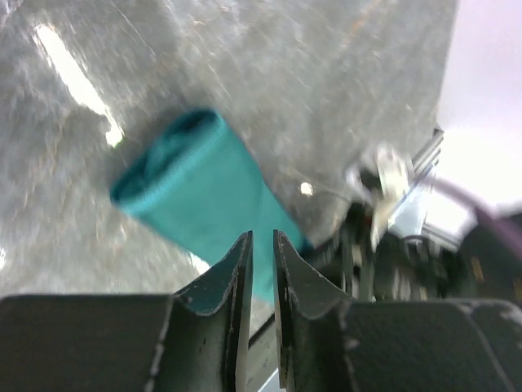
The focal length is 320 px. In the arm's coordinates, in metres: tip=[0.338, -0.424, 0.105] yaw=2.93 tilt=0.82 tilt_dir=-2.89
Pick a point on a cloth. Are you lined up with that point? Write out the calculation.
Cloth: at (196, 188)
Where the gripper would land if lowered straight down: (179, 183)
Gap right in the image ≈ 0.012 m
Gap up in the image ≈ -0.009 m
Image right, in the arm's axes = (cos(yaw), sin(yaw)) = (cos(2.93), sin(2.93)) = (-0.978, 0.210)
Image up, in the arm's axes = (-sin(yaw), cos(yaw)) = (-0.210, -0.978)
Move = gap right × image right + gap up × image up = 0.012 × (-0.978, 0.210) + (-0.009) × (-0.210, -0.978) = (-0.010, 0.011) m
New position = tip + move = (0.338, -0.424) + (-0.010, 0.011) = (0.328, -0.413) m
Length of the move = √((-0.010)² + 0.011²) = 0.015 m
Lined up (within 0.02 m)? 0.015 < 0.02, so yes
